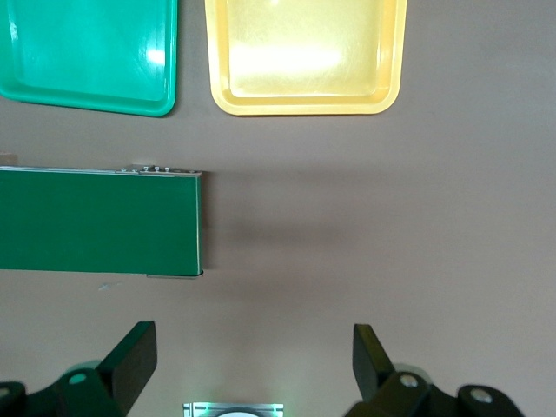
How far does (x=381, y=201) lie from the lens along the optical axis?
0.547 metres

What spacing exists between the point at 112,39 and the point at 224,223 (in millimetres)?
311

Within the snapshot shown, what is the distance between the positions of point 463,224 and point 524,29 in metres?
0.297

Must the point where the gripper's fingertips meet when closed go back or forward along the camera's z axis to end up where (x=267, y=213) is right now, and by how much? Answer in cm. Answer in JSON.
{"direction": "forward", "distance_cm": 38.5}

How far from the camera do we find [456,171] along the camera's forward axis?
53.5 centimetres

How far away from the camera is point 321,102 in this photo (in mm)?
486

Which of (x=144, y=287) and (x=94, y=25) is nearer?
(x=94, y=25)

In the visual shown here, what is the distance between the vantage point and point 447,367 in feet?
2.122

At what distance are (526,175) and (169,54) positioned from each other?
58.0 centimetres

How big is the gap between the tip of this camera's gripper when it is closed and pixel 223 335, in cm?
49.2

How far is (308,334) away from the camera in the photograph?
61.8cm

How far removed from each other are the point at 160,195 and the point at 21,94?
0.242 meters

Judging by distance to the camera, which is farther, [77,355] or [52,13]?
[77,355]

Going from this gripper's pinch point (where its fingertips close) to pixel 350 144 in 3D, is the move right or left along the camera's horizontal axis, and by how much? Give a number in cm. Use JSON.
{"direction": "right", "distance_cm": 11.9}

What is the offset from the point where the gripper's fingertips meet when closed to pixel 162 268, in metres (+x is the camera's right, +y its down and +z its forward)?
(-0.164, 0.026, 0.332)

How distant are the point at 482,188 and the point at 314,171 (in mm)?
278

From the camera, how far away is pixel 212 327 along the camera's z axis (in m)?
0.609

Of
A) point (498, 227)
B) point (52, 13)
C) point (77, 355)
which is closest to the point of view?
point (52, 13)

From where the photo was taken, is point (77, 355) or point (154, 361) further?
point (77, 355)

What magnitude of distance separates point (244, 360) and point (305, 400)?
0.152 metres

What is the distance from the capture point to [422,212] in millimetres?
554

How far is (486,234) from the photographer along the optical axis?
1.862 feet

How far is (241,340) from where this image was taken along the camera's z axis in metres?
0.619

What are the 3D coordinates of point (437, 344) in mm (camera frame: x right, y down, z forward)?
(297, 254, 630)

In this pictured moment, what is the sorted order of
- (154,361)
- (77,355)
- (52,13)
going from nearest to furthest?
(154,361), (52,13), (77,355)

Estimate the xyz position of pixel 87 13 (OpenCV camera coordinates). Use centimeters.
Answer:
(-26.6, -27.1, 45.9)

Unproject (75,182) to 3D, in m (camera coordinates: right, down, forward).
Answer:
(-0.280, -0.038, 0.455)
